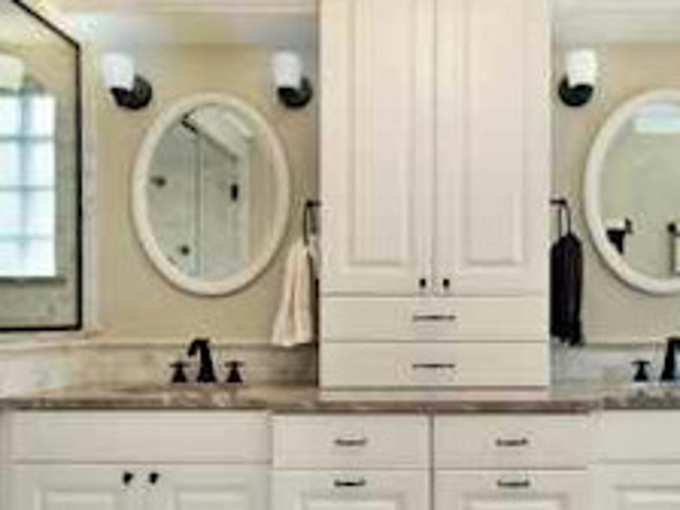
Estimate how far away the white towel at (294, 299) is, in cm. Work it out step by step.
Endpoints: (302, 239), (289, 347)
Real span ≈ 37.3 cm
Apparent span = sqrt((302 - 289)^2 + (347 - 239)^2) = 109 px
Focal length ≈ 860 px
Depth = focal length * real span / apparent span = 860 * 37.3 / 109 = 294.3 cm
